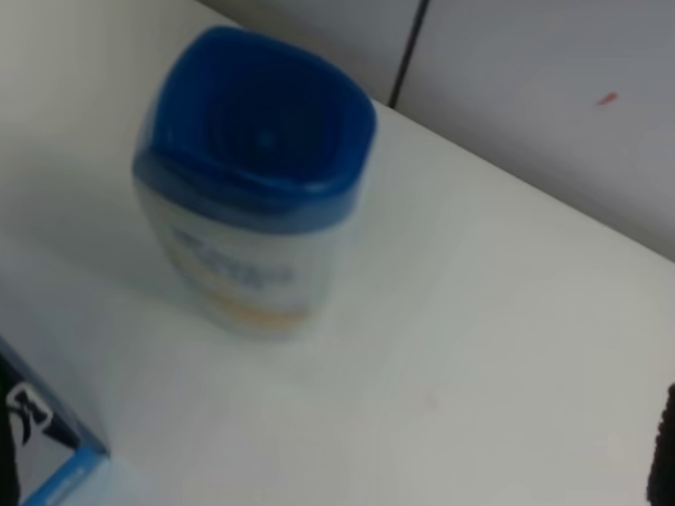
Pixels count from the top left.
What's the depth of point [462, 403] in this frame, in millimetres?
294
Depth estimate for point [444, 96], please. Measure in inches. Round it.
12
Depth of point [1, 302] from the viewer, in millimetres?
287
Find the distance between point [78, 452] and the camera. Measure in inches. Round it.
9
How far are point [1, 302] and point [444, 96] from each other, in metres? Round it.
0.19
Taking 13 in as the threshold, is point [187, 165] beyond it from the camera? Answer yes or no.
no
